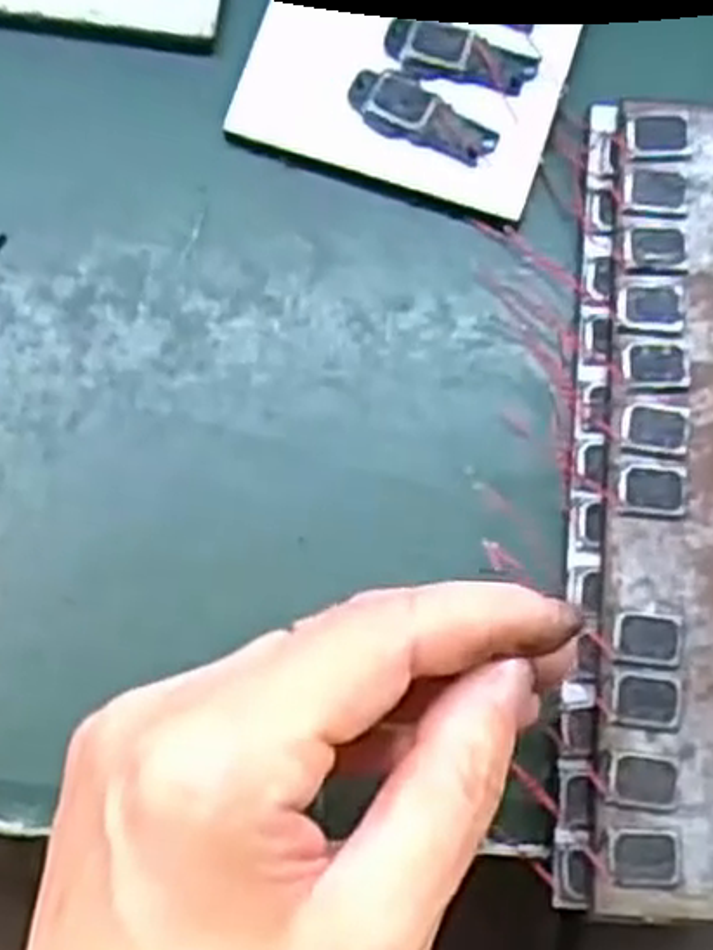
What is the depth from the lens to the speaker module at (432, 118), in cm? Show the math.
Edge pixels: (353, 80), (491, 153)
Real size parallel to the image plane ≈ 4.1 cm
Size in pixels = √((491 - 353)² + (153 - 80)²) = 156 px
Focal length ≈ 1260 px
Depth = focal length × real size / size in pixels = 1260 × 4.1 / 156 = 33.1 cm
